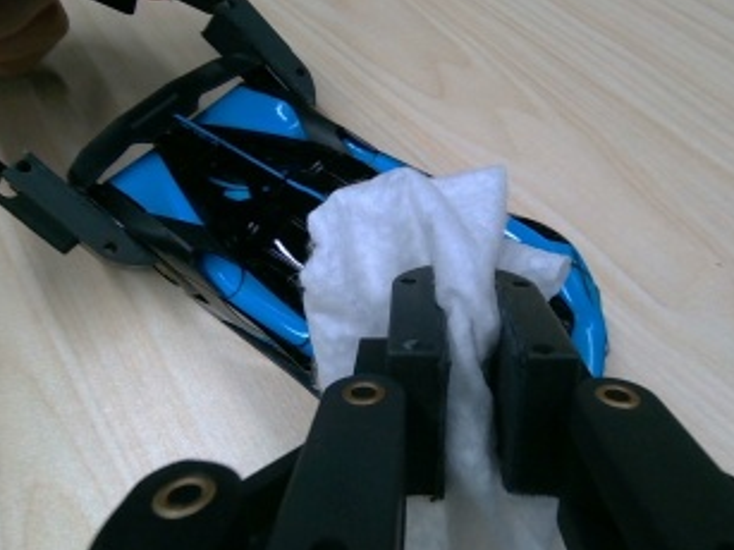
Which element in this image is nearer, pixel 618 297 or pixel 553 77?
pixel 618 297

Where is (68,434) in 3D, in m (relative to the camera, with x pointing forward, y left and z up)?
(0.138, 0.076, -0.041)

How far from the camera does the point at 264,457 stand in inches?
5.11

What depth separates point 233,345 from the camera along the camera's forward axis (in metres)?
0.148

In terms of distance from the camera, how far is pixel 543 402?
2.73 inches

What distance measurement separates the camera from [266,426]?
0.134 m

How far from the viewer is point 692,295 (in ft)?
0.467

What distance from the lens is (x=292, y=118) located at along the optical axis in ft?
0.525

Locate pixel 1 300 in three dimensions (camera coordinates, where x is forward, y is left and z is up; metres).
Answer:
(0.163, 0.109, -0.007)

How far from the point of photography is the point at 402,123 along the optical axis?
192 mm

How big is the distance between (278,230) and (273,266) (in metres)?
0.011

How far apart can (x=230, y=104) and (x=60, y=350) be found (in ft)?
0.284

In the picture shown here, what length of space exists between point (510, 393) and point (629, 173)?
0.129m

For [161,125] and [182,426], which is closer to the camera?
[182,426]

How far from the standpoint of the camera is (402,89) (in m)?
0.203

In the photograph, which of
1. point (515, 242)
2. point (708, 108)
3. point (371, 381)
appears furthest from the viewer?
point (708, 108)

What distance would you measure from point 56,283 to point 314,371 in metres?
0.100

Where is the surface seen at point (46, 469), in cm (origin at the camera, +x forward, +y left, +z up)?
(13.4, 7.8, -4.8)

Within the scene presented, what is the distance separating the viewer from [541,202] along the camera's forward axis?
16.6 cm

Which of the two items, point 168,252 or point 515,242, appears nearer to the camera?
point 515,242

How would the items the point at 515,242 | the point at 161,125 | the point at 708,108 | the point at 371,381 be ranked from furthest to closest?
the point at 708,108
the point at 161,125
the point at 515,242
the point at 371,381

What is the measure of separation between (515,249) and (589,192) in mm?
82

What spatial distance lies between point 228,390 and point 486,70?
0.155 meters
